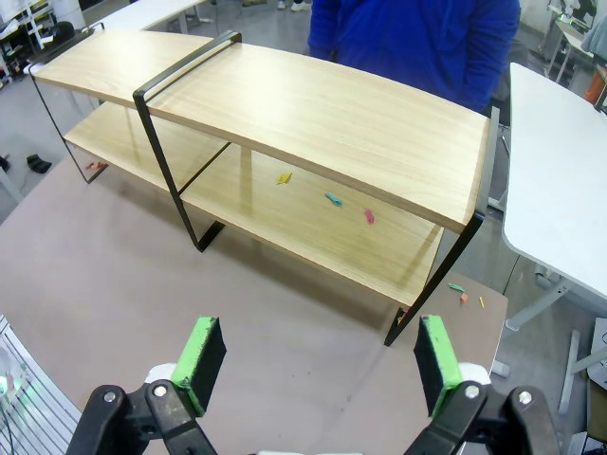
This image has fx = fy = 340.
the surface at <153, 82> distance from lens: 383 mm
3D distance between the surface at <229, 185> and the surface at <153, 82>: 211 mm
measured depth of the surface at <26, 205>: 731 mm
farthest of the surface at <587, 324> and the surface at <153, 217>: the surface at <587, 324>
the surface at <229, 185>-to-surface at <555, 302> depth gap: 855 mm
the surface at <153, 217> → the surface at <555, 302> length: 1805 mm
